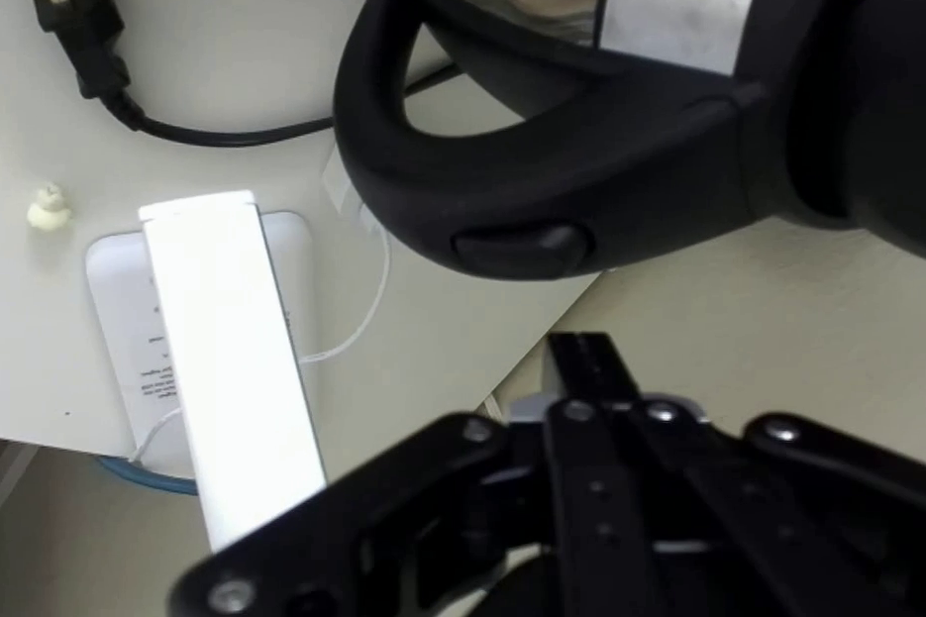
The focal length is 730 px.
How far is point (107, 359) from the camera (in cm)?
39.2
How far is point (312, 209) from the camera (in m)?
0.381
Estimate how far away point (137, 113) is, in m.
0.306
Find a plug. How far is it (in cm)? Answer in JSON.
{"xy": [74, 4], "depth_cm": 26.7}
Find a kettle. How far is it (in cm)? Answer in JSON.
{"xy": [814, 83], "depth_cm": 16.0}
